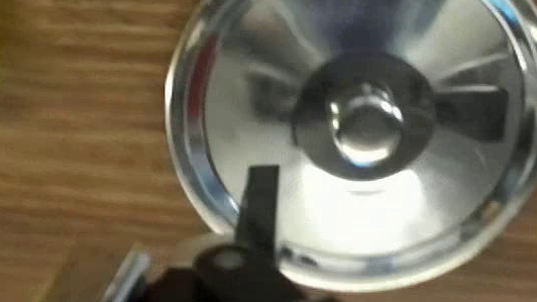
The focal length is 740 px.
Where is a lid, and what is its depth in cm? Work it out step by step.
Location: (363, 72)
Opposite edges: (205, 0), (523, 199)
Size in pixels = sqrt((523 - 205)^2 + (199 - 0)^2) = 375 px
True size ≈ 10.1 cm
Distance from the camera = focal length * true size / size in pixels = 740 * 10.1 / 375 = 19.9 cm
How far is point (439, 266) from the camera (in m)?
0.209
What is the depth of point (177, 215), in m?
0.208
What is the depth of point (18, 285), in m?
0.215
